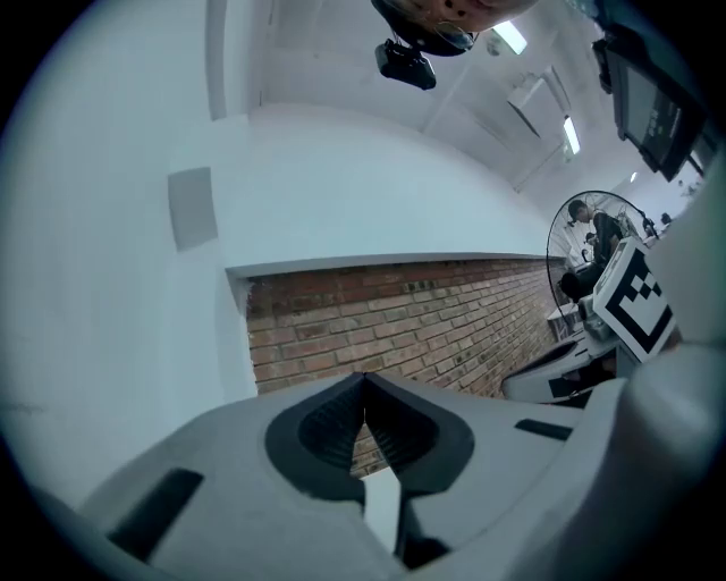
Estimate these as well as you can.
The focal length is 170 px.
From where the camera stands, is the surface at (406, 146) or the surface at (334, 321) closer?
=> The surface at (334, 321)
Would the surface at (303, 316) be farther from the viewpoint than the surface at (454, 278)? Yes or no?
=> No
what depth is the surface at (310, 227) at
=> 605 millimeters
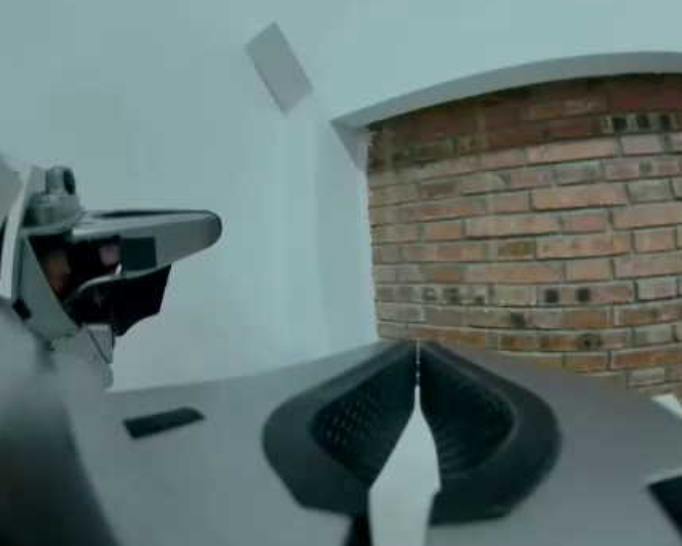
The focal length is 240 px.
From where the camera stands, is the surface at (412, 192) or the surface at (572, 149) closer?
=> The surface at (572, 149)
Would the surface at (444, 154) be farther from the viewpoint than the surface at (543, 256)? Yes or no?
=> Yes
what depth is the surface at (412, 172) at
=> 635 millimeters
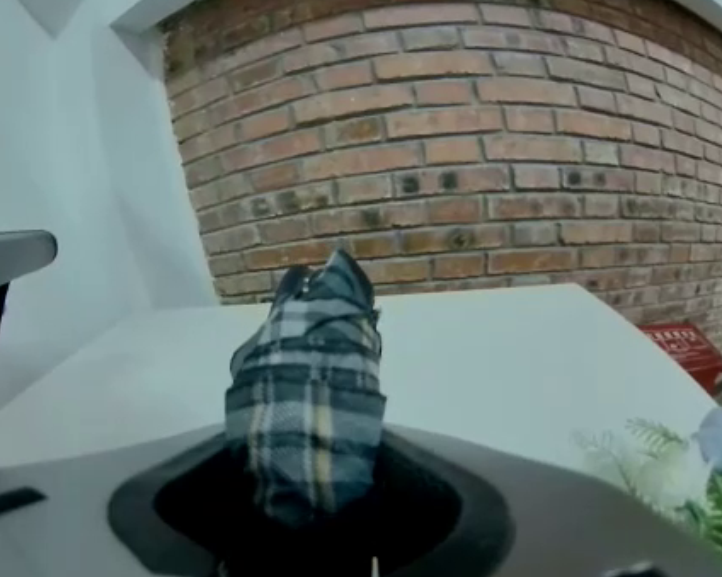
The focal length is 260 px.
From where the camera stands, is the surface at (429, 278) or the surface at (128, 417) closer?
=> The surface at (128, 417)
Would the surface at (366, 92) be farther from the viewpoint than the surface at (492, 220)? Yes or no?
=> No
what depth is the surface at (273, 414) at
=> 70 millimeters
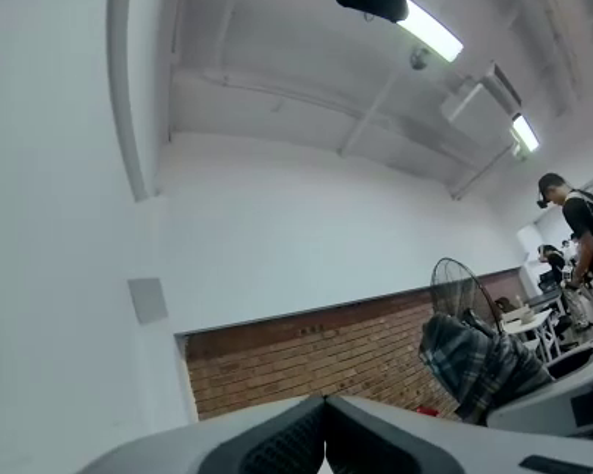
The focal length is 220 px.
From where the camera stands, is the surface at (471, 344) or the surface at (480, 170) closer?
=> The surface at (471, 344)
Would the surface at (405, 391) be farther from the viewpoint than the surface at (141, 345)? Yes or no?
=> Yes
what depth is the surface at (424, 173) at
=> 3161 millimeters
